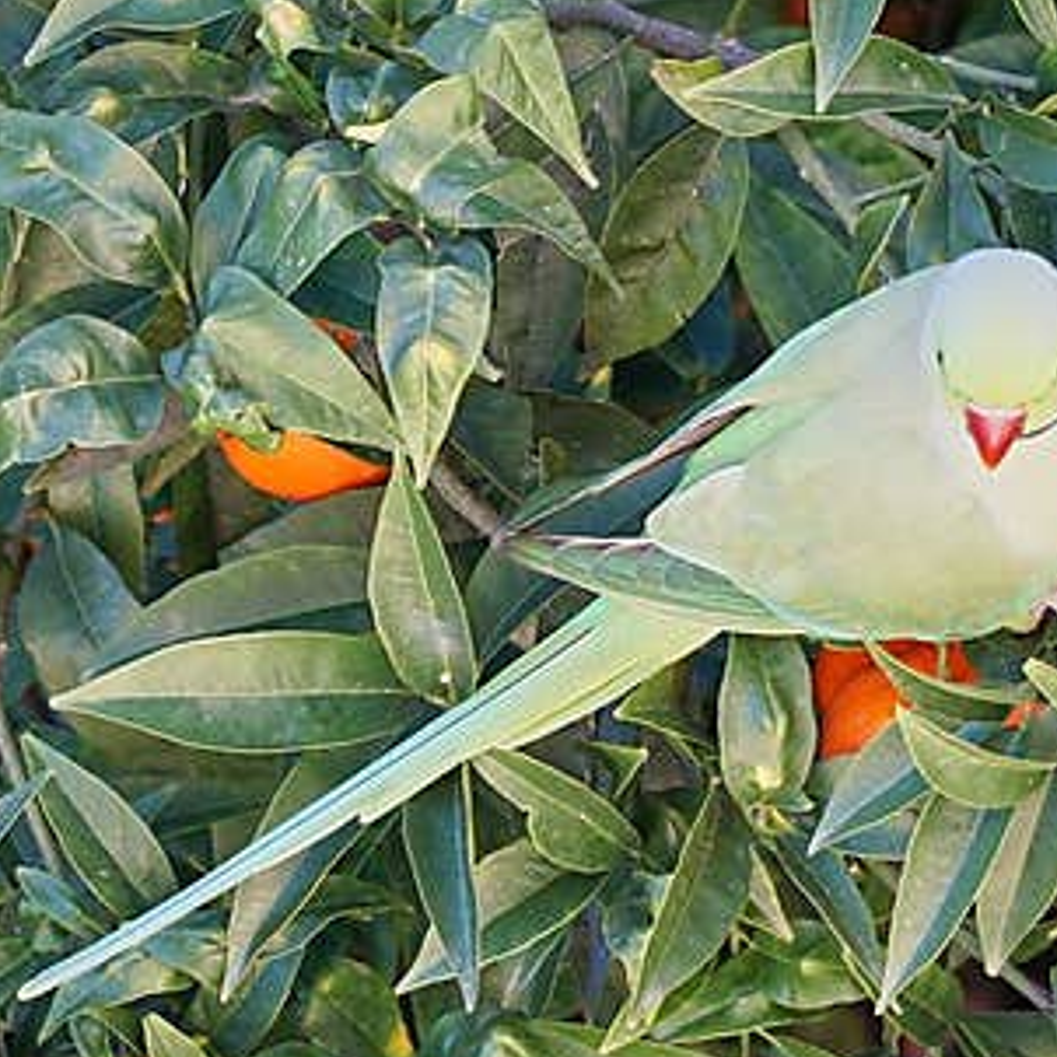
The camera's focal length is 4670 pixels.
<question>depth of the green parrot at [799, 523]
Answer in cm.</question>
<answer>I'd say 118.3 centimeters.</answer>
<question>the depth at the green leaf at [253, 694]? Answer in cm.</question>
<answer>127.1 centimeters.</answer>
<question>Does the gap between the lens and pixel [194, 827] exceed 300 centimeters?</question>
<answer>No.</answer>
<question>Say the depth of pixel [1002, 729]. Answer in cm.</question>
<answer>Maybe 125.5 centimeters.</answer>
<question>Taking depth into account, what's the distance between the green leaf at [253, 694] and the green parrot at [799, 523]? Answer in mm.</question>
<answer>About 174 millimeters apart.</answer>
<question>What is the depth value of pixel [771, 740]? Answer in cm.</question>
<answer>127.2 centimeters from the camera.</answer>
